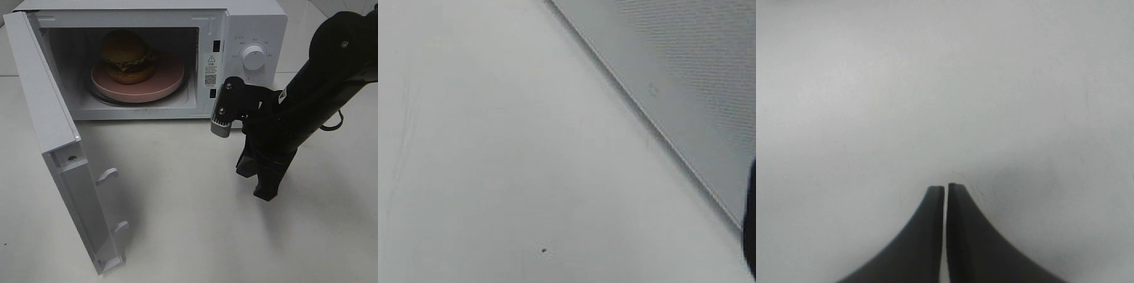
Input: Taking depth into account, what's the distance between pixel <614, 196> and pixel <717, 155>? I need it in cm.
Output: About 7.1 cm.
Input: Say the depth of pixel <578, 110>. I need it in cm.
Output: About 46.8 cm.
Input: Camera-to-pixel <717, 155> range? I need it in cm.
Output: About 42.4 cm.
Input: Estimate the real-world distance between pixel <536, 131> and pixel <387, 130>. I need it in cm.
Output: About 10.6 cm.
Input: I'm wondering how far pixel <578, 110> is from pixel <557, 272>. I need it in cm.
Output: About 12.7 cm.
